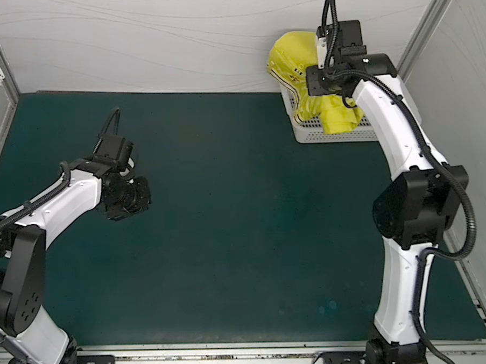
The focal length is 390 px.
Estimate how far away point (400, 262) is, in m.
0.602
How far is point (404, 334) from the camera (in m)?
0.644
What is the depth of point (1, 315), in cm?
45.3
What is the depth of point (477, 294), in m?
0.902
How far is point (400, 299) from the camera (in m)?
0.624
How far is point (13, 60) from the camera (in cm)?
116.2
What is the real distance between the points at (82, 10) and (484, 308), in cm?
118.7
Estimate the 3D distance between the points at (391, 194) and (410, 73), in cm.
74.8
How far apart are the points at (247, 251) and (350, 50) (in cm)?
50.5
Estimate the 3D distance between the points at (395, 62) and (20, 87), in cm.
115.5
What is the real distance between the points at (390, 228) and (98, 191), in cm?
45.7
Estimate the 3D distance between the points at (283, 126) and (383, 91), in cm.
46.5
